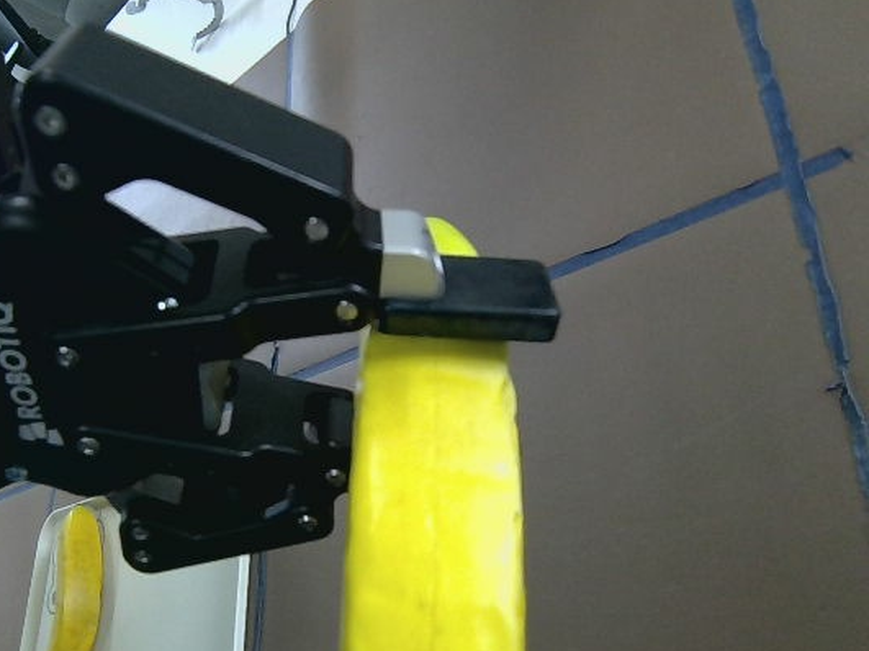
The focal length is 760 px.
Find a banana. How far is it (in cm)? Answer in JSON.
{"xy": [77, 568], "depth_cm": 73.4}
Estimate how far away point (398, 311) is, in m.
0.154
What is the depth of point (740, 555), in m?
0.336
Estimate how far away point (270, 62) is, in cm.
79.6
